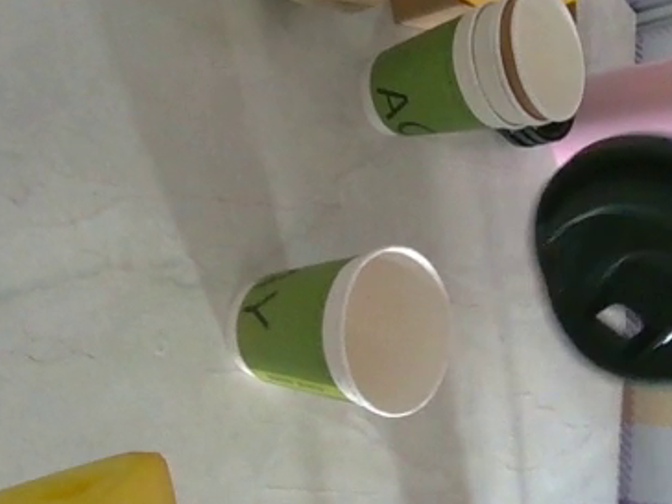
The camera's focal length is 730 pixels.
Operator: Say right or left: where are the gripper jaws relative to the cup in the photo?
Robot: right
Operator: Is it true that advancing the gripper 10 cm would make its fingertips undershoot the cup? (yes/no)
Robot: yes
